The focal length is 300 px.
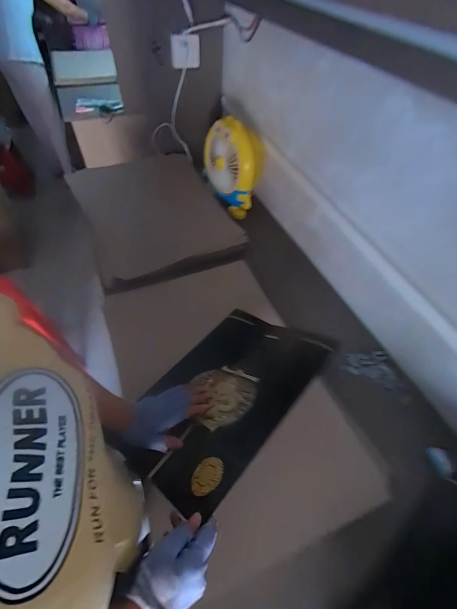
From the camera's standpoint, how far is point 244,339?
0.655m

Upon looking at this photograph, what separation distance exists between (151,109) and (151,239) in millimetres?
630

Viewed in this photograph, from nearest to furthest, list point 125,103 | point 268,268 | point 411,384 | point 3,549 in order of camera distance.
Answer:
point 3,549
point 411,384
point 268,268
point 125,103

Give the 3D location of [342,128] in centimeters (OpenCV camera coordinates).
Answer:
(27.8, -42.9, 72.3)

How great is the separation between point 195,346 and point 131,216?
1.067 m

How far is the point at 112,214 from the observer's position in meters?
1.520

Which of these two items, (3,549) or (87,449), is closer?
(3,549)

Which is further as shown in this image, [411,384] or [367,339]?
[367,339]

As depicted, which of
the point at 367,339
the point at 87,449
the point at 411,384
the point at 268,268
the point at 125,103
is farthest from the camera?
the point at 125,103

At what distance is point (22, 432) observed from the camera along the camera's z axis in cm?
20.8

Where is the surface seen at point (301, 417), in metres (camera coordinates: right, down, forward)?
(0.153, 0.236, 0.619)

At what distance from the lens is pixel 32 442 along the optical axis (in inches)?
8.14

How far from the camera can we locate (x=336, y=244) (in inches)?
31.70

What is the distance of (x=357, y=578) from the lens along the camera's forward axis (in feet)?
1.551

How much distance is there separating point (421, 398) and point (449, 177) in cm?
44.1

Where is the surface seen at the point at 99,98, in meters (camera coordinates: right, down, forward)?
(-0.714, -1.139, 1.644)

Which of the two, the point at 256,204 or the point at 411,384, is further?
the point at 256,204

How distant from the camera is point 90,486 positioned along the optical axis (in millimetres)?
228

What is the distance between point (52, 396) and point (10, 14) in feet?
9.092

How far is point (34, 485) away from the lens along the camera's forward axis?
0.194 m

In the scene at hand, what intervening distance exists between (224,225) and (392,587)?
120.9cm

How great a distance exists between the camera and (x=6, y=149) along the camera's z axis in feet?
7.006

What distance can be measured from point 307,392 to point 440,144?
50.4 centimetres
